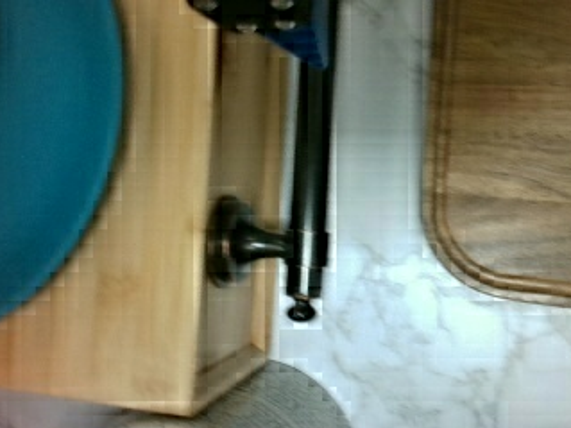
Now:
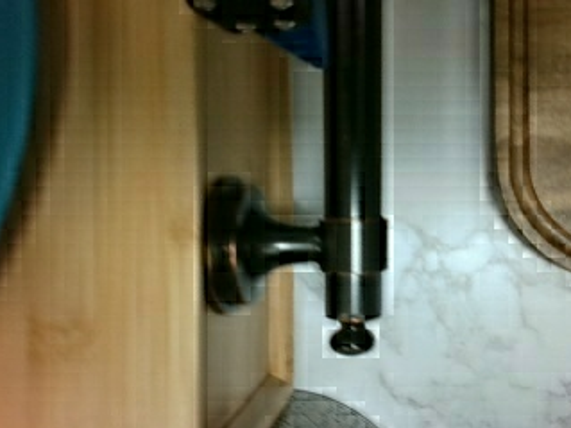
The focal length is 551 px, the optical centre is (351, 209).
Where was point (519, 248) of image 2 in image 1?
[440, 268]
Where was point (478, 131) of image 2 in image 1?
[417, 182]
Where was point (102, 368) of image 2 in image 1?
[140, 305]
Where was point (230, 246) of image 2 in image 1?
[224, 241]
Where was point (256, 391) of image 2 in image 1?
[241, 350]
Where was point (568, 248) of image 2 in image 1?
[467, 269]
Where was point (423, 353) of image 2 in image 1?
[365, 341]
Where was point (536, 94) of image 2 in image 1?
[453, 157]
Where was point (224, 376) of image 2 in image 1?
[215, 329]
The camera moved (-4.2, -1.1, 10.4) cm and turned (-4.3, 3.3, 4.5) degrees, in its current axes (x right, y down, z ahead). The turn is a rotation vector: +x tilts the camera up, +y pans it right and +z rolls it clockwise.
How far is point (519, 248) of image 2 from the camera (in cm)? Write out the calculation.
Match in image 1: (440, 268)
Lens distortion: small
With the camera's turn undone = (440, 268) rotated by (4.3, -3.3, -4.5) degrees = (410, 220)
Parallax in x = 410 - 519 = -109 px
Pixels from centre = 410 - 351 = 59 px
Depth = (focal length * move right - pixels from centre * move ahead) / parallax = (551 * (-4.2) - 59 * 10.4) / (-109) = (-2314.2 - 613.6) / (-109) = -2927.8 / (-109) = 26.9 cm
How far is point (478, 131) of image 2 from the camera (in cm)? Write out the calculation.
Match in image 1: (417, 182)
Lens distortion: small
With the camera's turn undone = (417, 182) rotated by (4.3, -3.3, -4.5) degrees = (381, 137)
Parallax in x = 381 - 478 = -97 px
Pixels from centre = 381 - 351 = 30 px
Depth = (focal length * move right - pixels from centre * move ahead) / parallax = (551 * (-4.2) - 30 * 10.4) / (-97) = (-2314.2 - 312) / (-97) = -2626.2 / (-97) = 27.1 cm
